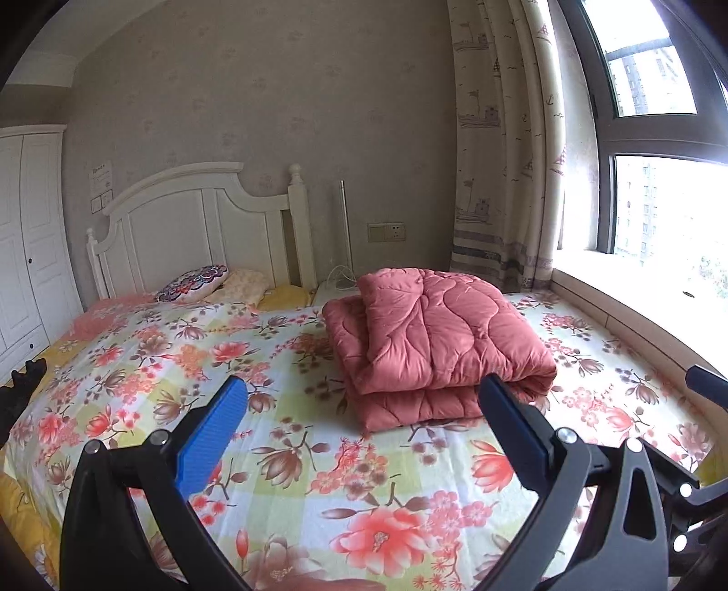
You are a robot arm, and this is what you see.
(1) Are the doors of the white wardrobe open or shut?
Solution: Shut
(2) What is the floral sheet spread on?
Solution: The bed
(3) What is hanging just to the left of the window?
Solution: A patterned curtain
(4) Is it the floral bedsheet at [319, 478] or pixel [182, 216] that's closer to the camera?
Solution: floral bedsheet at [319, 478]
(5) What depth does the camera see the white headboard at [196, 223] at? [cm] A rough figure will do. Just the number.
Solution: 117
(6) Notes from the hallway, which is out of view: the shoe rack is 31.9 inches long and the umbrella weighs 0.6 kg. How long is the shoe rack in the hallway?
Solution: The shoe rack is 31.9 inches long.
